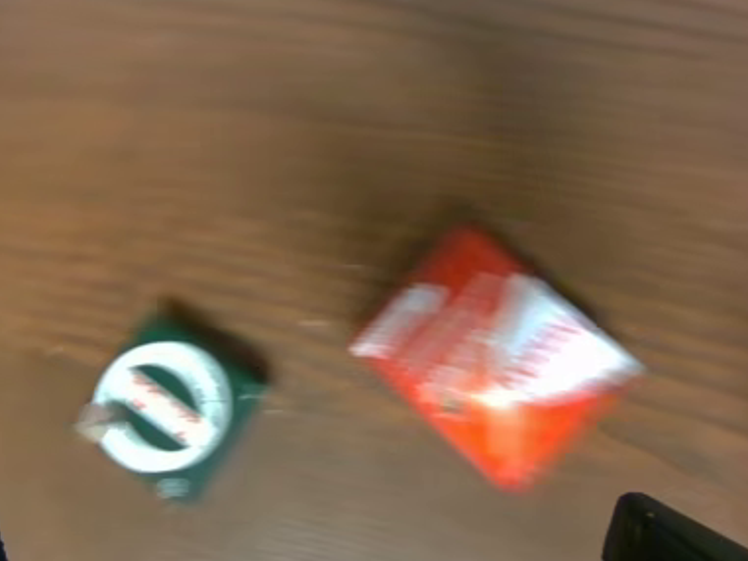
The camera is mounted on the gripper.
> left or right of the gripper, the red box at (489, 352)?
For the red box at (489, 352), it's right.
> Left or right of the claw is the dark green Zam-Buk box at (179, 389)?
That's left.
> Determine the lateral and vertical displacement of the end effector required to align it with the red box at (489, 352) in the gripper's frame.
In gripper coordinates, pointing the fingers straight at the red box at (489, 352) calls for a shift of 8.2 cm to the right and 5.8 cm down.
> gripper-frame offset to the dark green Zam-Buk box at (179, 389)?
Move the gripper 4.7 cm to the left, 8.4 cm down and 16.5 cm forward.
